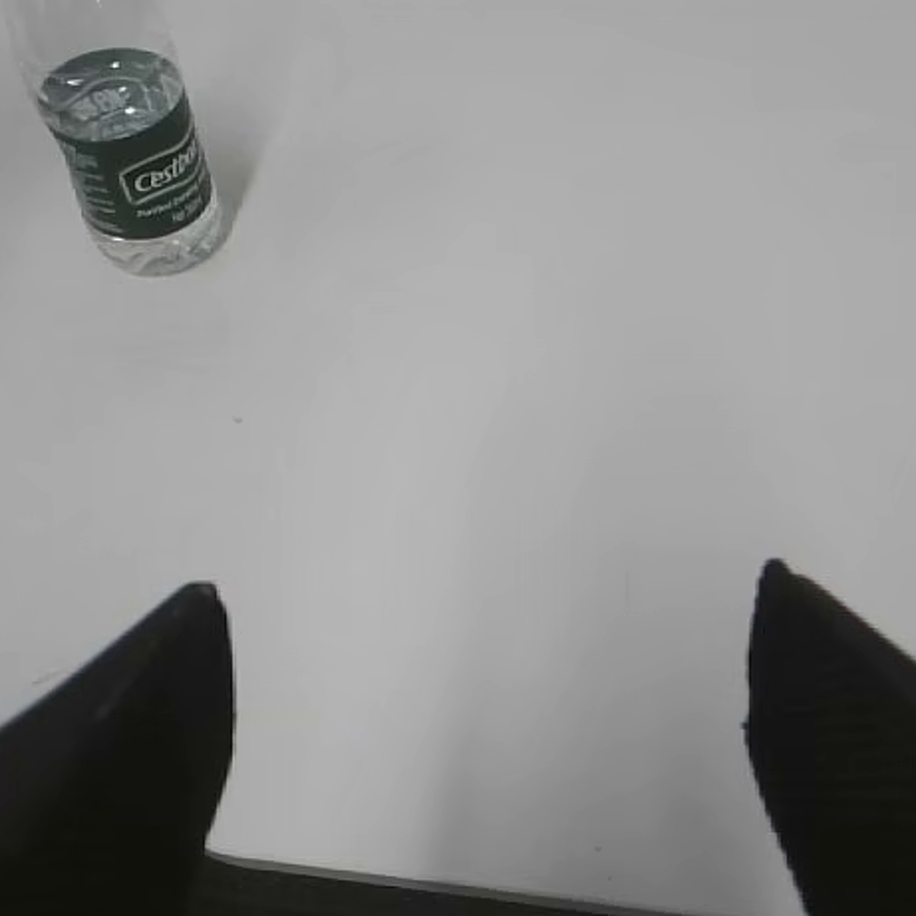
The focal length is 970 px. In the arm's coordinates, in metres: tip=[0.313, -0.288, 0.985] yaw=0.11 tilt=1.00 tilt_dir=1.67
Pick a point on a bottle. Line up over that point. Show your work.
Bottle: at (128, 157)
Spot straight below the gripper: (465, 898)
Offset right in the image ≈ -0.136 m
Offset up in the image ≈ 0.264 m
Image right, in the arm's axes = (cos(yaw), sin(yaw)) = (cos(0.11), sin(0.11)) = (0.994, 0.110)
Image up, in the arm's axes = (-sin(yaw), cos(yaw)) = (-0.110, 0.994)
Move = offset right * image right + offset up * image up = -0.136 * (0.994, 0.110) + 0.264 * (-0.110, 0.994) = (-0.164, 0.247) m
Target = tip + move = (0.313, -0.288) + (-0.164, 0.247) = (0.149, -0.041) m
Length of the move = sqrt((-0.164)^2 + 0.247^2) = 0.296 m
Lined up before moving (within 0.02 m)? 0.296 >= 0.02, so no
